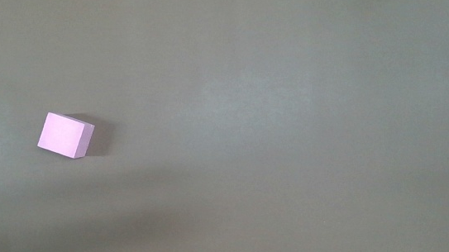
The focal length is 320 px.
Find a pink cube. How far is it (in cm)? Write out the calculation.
Pixel: (66, 135)
Endpoints: (60, 153), (72, 118)
Size in the image = √((72 − 60)² + (153 − 118)²) = 37 px
True size ≈ 6.1 cm
Distance from the camera = focal length × true size / size in the image = 320 × 6.1 / 37 = 52.8 cm
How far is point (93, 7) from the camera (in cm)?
56.4
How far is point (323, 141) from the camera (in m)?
0.578
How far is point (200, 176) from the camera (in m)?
0.582
